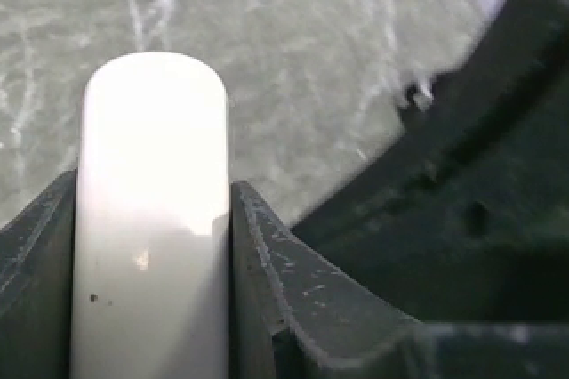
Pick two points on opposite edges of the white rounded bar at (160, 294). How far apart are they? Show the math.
Real size ≈ 2.6 cm
Endpoints: (73, 292), (226, 296)
Apparent size = √((226 − 73)² + (296 − 292)²) = 153 px
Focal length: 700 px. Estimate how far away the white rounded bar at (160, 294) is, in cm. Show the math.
Depth = focal length × real size ÷ apparent size = 700 × 2.6 ÷ 153 = 11.9 cm
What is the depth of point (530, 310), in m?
0.136
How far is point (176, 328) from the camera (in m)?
0.117
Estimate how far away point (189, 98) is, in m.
0.127
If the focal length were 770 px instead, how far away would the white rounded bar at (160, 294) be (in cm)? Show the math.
Depth = focal length × real size ÷ apparent size = 770 × 2.6 ÷ 153 = 13.1 cm
